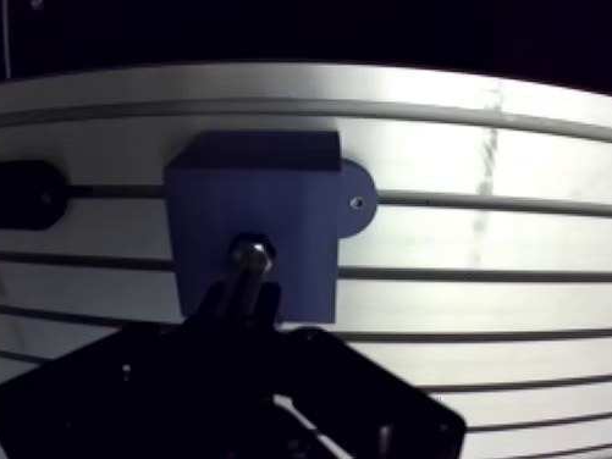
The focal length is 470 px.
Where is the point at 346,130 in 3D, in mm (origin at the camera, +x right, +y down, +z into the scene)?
(21, -53, 247)

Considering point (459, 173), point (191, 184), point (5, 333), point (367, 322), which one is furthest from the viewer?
point (5, 333)

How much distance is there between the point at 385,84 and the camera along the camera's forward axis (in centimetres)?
23.5

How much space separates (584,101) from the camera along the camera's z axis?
22.9 centimetres

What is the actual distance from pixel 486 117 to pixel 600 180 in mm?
88

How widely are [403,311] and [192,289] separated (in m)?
0.15

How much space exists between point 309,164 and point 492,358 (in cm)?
21.4

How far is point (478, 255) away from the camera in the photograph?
0.898 ft

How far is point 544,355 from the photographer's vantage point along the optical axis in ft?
1.01

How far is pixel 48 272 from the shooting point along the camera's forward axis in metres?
0.30

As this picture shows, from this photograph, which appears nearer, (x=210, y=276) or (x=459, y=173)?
(x=210, y=276)

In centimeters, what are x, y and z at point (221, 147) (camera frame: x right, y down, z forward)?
(-4.0, -3.9, 21.8)

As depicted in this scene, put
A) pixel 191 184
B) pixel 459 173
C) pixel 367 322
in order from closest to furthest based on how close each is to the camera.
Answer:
pixel 191 184, pixel 459 173, pixel 367 322

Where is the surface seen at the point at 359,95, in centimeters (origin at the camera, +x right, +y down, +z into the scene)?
(2.8, -7.0, 23.9)

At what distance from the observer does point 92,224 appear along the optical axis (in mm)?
280

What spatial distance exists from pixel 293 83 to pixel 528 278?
19.3 centimetres

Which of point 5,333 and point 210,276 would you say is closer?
point 210,276

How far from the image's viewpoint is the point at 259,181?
18.8cm

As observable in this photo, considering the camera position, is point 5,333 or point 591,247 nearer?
point 591,247

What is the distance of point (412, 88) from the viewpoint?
235mm

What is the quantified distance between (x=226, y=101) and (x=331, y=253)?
0.11 meters

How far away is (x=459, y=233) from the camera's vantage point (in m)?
0.27

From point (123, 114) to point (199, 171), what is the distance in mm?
102
